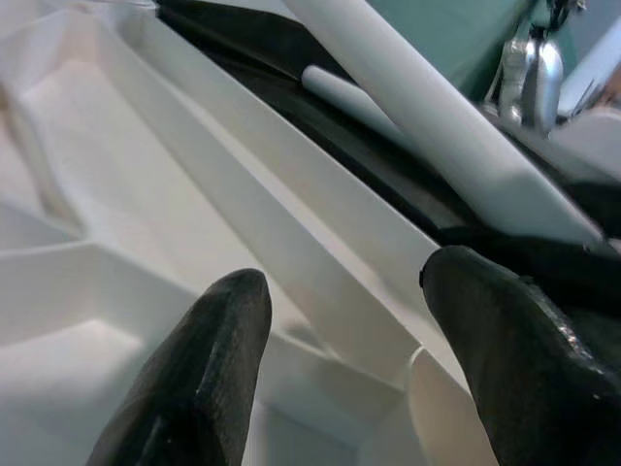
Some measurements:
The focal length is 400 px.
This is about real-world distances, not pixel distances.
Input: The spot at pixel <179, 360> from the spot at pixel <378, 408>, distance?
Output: approximately 8.1 cm
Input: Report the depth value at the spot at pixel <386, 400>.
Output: approximately 12.3 cm
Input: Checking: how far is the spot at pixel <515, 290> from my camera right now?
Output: approximately 7.3 cm
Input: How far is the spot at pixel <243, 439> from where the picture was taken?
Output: approximately 7.4 cm
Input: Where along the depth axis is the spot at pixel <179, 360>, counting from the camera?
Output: approximately 6.2 cm
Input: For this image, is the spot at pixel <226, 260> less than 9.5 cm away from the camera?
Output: no
